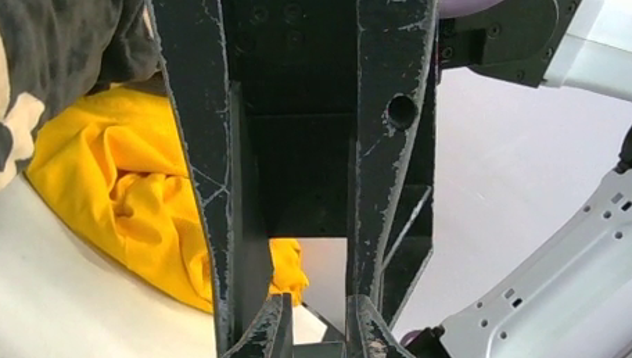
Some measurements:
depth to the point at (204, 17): 166 millimetres
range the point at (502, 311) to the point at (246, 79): 336 millimetres
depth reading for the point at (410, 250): 199 millimetres
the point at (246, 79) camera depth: 177 millimetres
